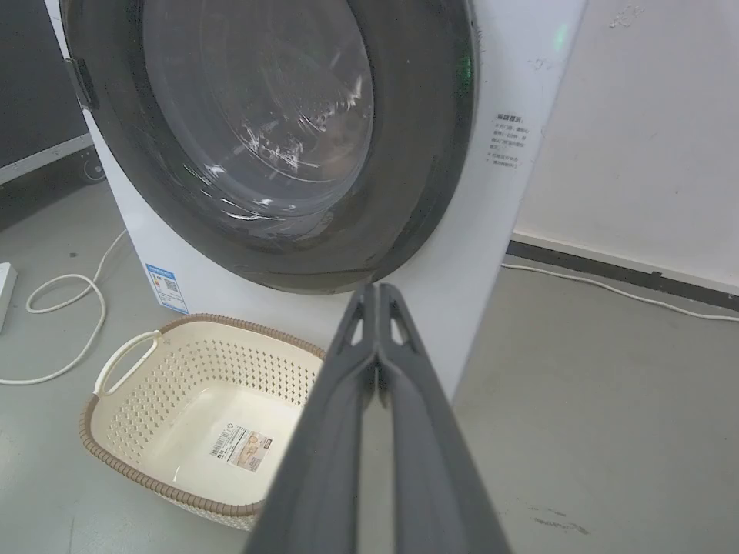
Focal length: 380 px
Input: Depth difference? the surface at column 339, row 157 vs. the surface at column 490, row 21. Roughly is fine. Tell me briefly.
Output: 16 cm more distance.
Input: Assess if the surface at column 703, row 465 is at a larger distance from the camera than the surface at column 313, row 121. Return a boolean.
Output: true
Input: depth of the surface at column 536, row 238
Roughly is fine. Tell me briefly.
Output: 99 cm.
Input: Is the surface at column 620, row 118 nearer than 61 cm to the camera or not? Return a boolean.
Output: false
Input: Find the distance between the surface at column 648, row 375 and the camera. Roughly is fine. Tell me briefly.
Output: 74 cm.
